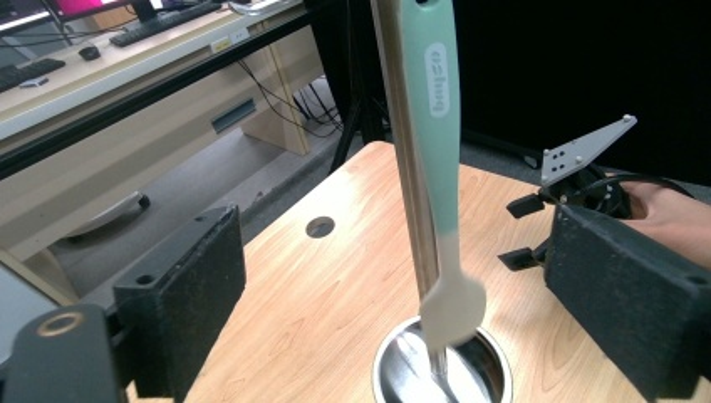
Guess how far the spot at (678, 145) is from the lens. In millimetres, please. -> ~1175 mm
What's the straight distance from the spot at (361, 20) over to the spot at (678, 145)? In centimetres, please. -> ~115.6 cm
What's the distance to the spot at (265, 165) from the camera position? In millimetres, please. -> ~1933 mm
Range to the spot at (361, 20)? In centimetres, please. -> ~136.1 cm
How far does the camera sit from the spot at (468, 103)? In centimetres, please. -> ~157.2 cm
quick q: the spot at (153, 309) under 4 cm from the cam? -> no
